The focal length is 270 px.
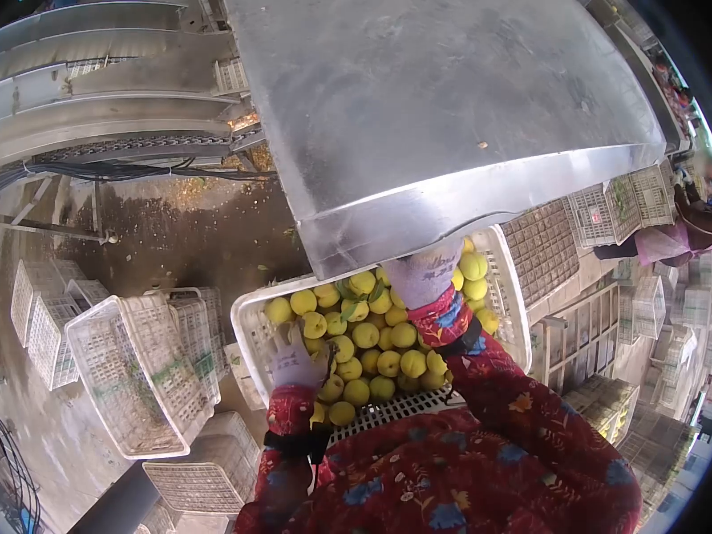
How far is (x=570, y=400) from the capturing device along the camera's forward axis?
4.601 ft

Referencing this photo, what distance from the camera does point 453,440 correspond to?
27.8cm

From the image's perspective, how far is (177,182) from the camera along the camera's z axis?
1.441 meters

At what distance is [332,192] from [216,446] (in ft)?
4.951

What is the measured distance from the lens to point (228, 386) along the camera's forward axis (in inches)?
61.47

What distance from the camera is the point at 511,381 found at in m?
0.286

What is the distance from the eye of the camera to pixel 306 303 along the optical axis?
1.968 ft

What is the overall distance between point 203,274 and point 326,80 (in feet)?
5.189

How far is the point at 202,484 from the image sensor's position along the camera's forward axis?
2.850ft

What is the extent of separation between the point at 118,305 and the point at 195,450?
93.1cm

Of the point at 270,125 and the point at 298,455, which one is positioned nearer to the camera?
the point at 270,125

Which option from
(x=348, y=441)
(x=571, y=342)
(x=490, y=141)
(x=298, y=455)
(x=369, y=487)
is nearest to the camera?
(x=490, y=141)

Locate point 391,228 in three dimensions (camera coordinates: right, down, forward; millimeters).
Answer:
(21, -23, 164)

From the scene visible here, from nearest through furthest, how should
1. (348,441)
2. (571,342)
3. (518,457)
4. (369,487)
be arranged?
(518,457) < (369,487) < (348,441) < (571,342)

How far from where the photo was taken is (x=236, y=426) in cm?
131.0

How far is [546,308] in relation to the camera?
1399mm

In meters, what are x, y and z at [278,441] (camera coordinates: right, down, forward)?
(-0.107, 0.251, 0.325)

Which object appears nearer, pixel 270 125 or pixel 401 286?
pixel 270 125

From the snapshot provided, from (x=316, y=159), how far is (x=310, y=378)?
1.079ft

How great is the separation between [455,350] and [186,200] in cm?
171.2

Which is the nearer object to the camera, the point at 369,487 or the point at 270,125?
the point at 270,125

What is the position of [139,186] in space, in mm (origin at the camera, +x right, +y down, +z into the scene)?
(-1538, -607, 1458)

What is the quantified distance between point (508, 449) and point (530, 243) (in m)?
0.795
